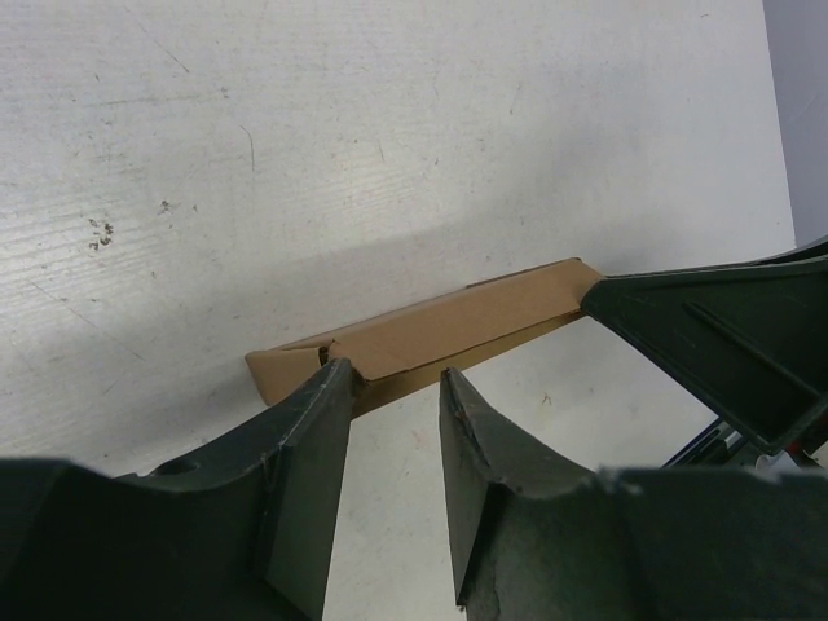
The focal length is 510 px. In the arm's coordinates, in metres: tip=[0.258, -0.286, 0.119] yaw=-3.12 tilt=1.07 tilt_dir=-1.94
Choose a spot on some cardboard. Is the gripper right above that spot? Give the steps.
Cardboard: at (397, 349)
Where the gripper would land: (380, 373)
Error right in the picture ≈ 0.009 m
Error up in the picture ≈ 0.007 m
Picture right, in the arm's axes = (cos(yaw), sin(yaw)) = (cos(-3.12), sin(-3.12)) = (-1.000, -0.022)
Picture up, in the arm's axes = (-sin(yaw), cos(yaw)) = (0.022, -1.000)
Move = error right * picture right + error up * picture up = 0.009 * (-1.000, -0.022) + 0.007 * (0.022, -1.000) = (-0.009, -0.007) m
Goal = tip + move = (0.258, -0.286) + (-0.009, -0.007) = (0.249, -0.293) m
Length of the move = sqrt((-0.009)^2 + (-0.007)^2) = 0.011 m
Lined up (within 0.02 m)? 0.011 < 0.02, so yes
